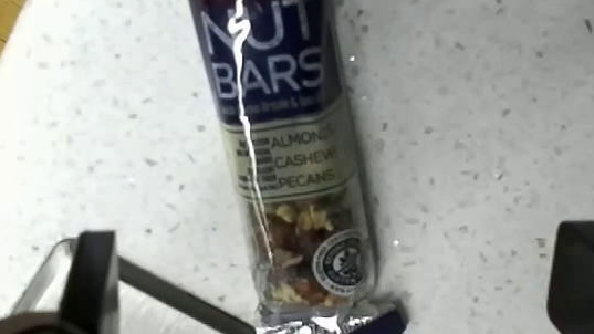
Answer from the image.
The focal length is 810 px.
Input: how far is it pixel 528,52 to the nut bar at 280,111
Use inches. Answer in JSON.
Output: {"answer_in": 2.7}
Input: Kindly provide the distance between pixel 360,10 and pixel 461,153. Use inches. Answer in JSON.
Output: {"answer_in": 2.0}
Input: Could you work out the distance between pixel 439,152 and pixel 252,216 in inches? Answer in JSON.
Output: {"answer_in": 2.3}
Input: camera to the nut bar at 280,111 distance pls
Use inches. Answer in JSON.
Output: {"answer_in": 8.6}
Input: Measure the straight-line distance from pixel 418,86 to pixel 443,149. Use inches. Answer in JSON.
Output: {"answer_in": 0.8}
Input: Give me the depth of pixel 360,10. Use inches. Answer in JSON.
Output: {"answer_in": 8.9}
